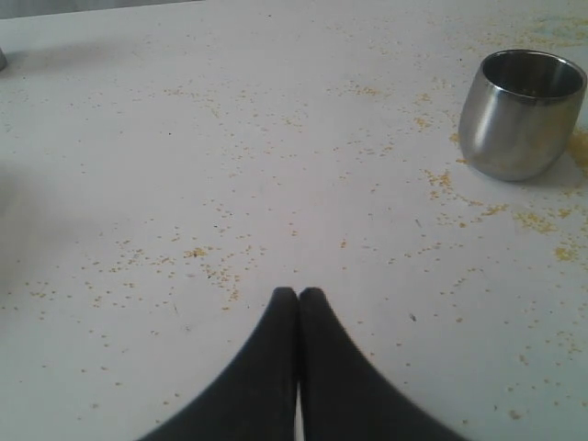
As for the spot at (329,104) and the spot at (154,54), the farther away is the spot at (154,54).
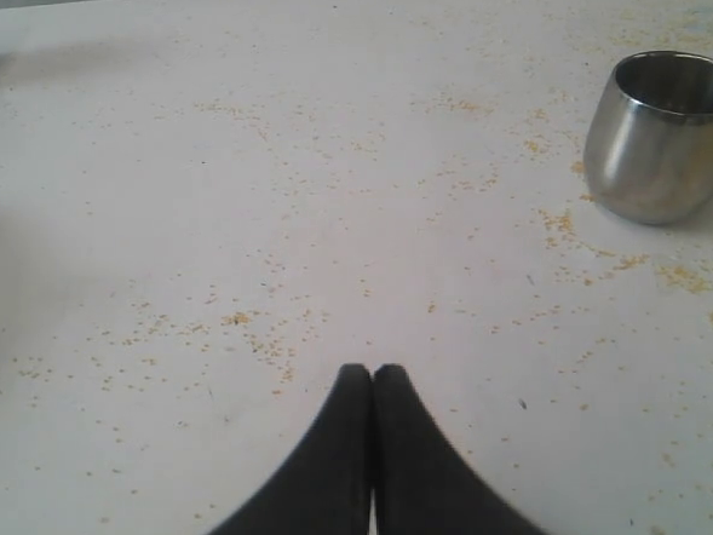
As for the spot at (334,316) and the spot at (177,193), the farther away is the spot at (177,193).
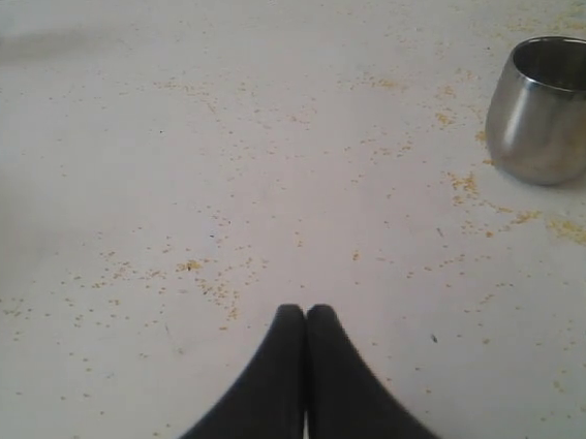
As for the spot at (174,331) and the spot at (229,435), the farther away is the spot at (174,331).
